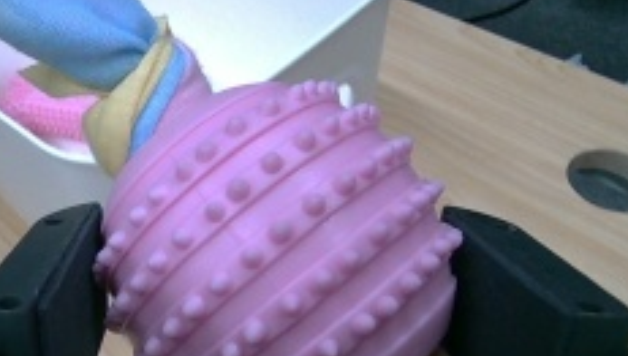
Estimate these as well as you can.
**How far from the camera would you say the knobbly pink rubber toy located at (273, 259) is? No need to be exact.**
8cm

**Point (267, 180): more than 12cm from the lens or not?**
no

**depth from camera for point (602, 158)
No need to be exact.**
40cm

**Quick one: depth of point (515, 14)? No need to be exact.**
163cm

